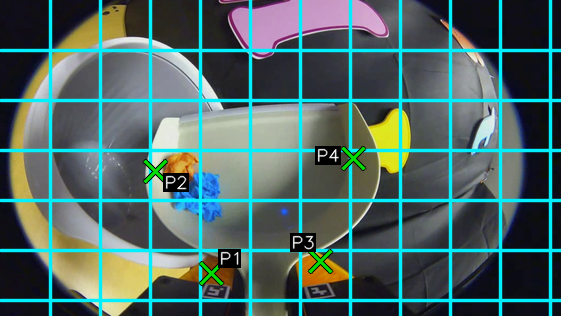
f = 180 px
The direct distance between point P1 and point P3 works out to 3 inches.
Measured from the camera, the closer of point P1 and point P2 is point P1.
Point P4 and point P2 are 8 inches apart.
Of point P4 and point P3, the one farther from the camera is point P4.
